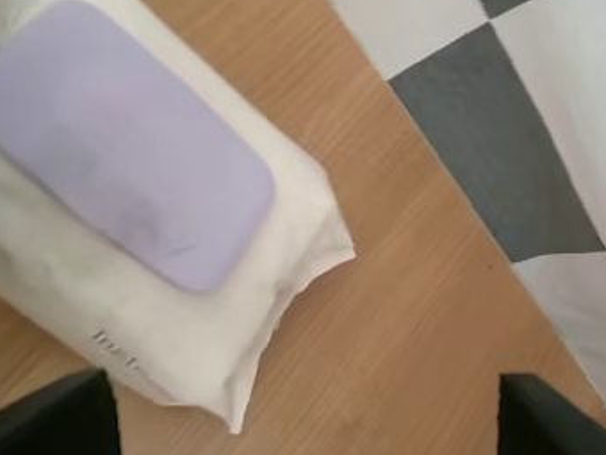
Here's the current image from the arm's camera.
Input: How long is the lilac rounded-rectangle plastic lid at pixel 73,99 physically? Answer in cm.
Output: Approx. 11.0 cm
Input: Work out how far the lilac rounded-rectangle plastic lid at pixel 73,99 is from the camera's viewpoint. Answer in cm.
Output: Approx. 24.0 cm
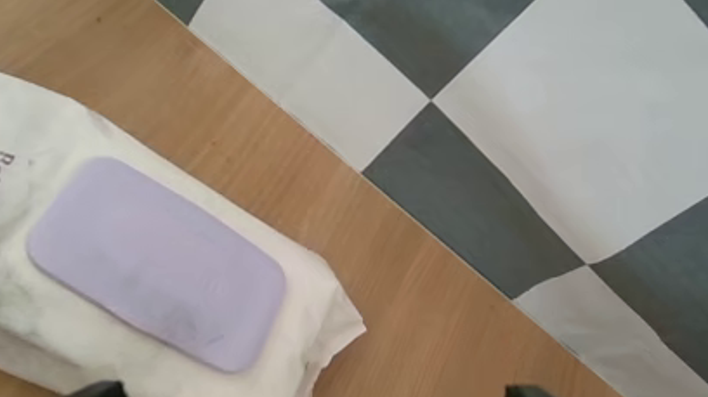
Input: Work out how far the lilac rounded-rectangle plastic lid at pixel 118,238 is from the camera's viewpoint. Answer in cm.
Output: Approx. 29.4 cm
